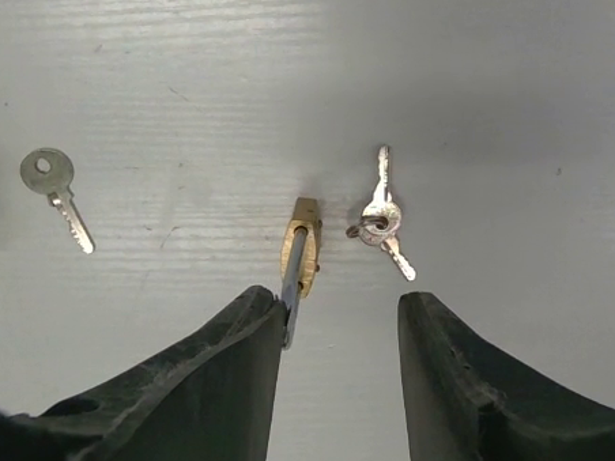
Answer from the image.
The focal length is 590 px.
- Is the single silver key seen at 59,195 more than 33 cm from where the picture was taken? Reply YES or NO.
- NO.
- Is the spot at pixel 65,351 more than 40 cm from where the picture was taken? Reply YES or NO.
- NO.
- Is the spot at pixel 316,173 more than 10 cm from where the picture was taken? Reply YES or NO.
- YES.
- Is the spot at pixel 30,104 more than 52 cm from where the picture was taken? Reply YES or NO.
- NO.
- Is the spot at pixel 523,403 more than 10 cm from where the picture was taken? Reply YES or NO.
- NO.
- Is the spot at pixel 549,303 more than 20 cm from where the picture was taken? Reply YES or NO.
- YES.
